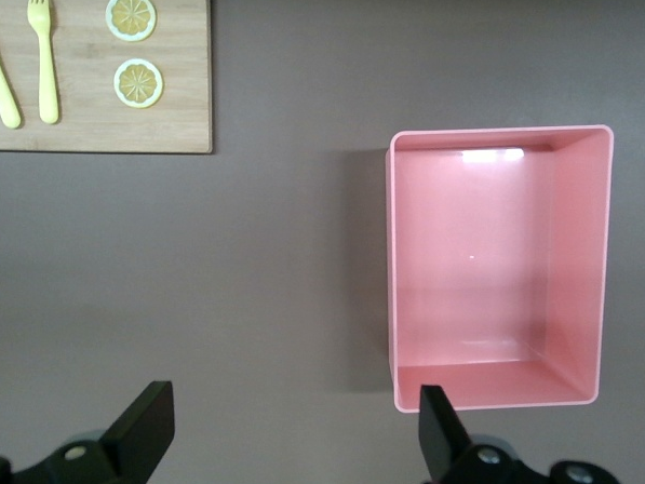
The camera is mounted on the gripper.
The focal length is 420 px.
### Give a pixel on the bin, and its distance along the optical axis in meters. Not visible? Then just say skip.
[498, 272], 0.561 meters

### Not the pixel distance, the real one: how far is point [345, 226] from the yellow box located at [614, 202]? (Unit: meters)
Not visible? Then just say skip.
skip

